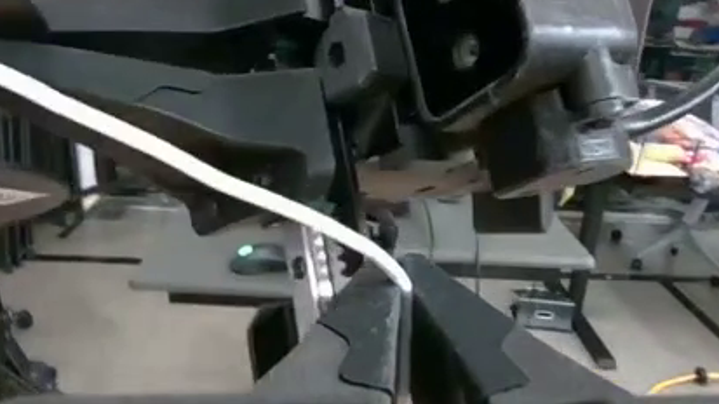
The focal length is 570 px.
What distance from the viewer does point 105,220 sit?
10.793ft

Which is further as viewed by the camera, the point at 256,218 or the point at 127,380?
the point at 127,380

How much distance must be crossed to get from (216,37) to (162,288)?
885 mm

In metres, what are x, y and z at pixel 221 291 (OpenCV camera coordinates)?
(-0.231, 0.150, 0.944)

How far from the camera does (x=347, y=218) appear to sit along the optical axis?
0.149 meters

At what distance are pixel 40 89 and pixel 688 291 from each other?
3446mm

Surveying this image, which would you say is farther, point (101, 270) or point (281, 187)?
point (101, 270)

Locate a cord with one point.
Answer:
(167,157)

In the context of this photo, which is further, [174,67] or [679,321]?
[679,321]

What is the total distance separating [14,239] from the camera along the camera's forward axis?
2698 mm

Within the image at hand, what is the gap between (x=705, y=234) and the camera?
3.492 metres

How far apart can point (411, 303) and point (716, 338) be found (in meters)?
3.043

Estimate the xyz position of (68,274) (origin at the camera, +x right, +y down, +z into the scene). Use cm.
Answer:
(-141.6, 35.0, 270.4)

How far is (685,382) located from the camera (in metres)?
2.273

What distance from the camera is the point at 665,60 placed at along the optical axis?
3707mm

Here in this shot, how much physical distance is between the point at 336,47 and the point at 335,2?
14 mm

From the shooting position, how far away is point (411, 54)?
0.149 metres

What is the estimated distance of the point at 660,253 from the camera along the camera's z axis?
3313 millimetres
